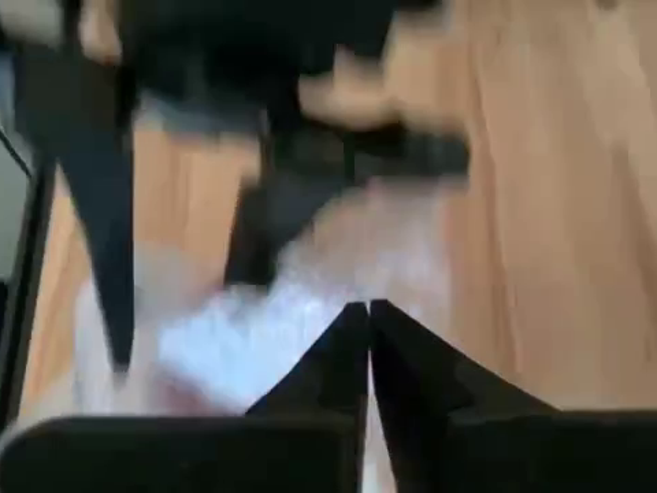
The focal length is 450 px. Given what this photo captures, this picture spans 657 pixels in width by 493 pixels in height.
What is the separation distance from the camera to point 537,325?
29.3 centimetres

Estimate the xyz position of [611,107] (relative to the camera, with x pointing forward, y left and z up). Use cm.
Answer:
(35.0, -22.5, 11.1)

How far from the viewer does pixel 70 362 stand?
0.283 metres

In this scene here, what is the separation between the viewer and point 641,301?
0.297 metres

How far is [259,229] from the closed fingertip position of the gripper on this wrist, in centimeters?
6.2

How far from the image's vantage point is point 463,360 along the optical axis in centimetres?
7.3

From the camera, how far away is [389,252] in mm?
309

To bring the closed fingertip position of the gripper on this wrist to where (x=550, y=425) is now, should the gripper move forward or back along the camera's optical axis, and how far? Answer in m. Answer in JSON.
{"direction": "back", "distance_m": 0.073}

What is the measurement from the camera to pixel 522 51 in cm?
36.8

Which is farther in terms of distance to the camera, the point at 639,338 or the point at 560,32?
the point at 560,32

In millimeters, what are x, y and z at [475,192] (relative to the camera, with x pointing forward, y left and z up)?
(325, -108, 40)

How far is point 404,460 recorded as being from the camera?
7.5cm

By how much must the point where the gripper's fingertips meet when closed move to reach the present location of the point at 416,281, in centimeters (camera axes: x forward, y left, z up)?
(19.4, -4.9, -0.5)

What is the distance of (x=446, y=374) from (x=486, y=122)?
319 mm

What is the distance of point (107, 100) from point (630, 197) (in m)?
0.349

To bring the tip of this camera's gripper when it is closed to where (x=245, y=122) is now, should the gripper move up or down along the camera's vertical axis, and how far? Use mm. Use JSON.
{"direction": "up", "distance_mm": 60}

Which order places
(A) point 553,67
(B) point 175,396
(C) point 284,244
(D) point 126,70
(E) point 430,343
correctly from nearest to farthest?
1. (E) point 430,343
2. (D) point 126,70
3. (C) point 284,244
4. (B) point 175,396
5. (A) point 553,67

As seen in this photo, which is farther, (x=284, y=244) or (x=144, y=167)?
(x=144, y=167)

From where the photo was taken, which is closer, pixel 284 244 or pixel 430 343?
pixel 430 343

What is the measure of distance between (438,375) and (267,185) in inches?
3.93

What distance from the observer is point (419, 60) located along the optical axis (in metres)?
0.364

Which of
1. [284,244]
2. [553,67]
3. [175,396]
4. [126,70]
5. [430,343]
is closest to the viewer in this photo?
[430,343]

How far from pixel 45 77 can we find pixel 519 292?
285mm

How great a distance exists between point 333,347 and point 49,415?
27.4 cm

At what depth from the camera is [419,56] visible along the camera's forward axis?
366 mm

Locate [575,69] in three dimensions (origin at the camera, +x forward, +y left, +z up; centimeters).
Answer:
(36.3, -20.4, 14.6)

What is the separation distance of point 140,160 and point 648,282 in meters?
0.373
